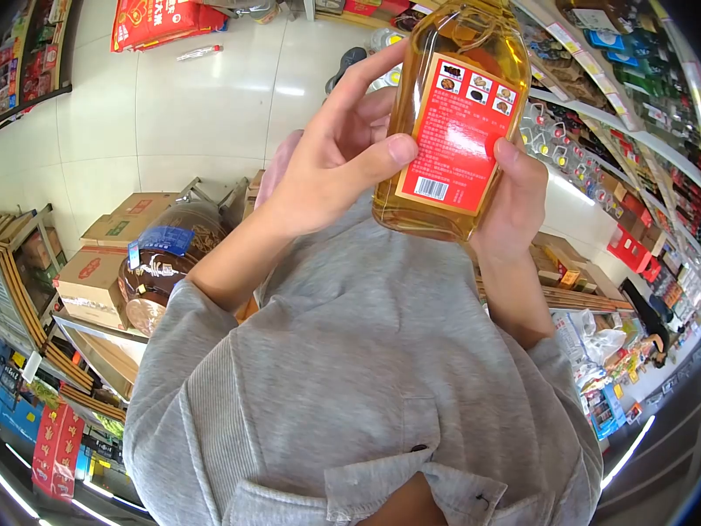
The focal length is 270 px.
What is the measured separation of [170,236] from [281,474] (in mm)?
832

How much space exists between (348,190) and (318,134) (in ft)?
0.146

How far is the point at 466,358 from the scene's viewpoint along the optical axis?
0.231 meters

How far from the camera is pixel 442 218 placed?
0.638 ft

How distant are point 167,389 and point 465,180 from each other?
25.9 centimetres

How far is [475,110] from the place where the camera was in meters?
0.126

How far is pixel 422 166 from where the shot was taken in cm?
15.1

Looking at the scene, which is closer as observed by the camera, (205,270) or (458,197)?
(458,197)

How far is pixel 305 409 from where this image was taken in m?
0.159

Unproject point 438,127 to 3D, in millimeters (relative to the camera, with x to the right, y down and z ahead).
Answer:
(51, -77, 135)

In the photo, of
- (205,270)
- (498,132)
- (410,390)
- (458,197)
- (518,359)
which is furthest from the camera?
(205,270)

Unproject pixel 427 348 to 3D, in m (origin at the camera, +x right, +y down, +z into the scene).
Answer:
(0.075, 0.082, 0.247)

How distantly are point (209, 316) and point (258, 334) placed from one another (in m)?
0.102

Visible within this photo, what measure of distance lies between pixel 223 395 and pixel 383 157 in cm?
18.2

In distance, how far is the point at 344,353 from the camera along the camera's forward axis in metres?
0.203

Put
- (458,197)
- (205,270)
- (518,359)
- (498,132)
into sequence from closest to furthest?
(498,132) < (458,197) < (518,359) < (205,270)

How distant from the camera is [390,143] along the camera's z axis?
141 millimetres

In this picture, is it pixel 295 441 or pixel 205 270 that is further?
pixel 205 270

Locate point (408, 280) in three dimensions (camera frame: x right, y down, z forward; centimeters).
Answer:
(6.6, 2.0, 30.5)

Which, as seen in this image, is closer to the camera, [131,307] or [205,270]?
[205,270]

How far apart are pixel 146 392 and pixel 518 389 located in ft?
0.999

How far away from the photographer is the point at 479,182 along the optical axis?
0.510 feet

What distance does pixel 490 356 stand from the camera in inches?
8.72
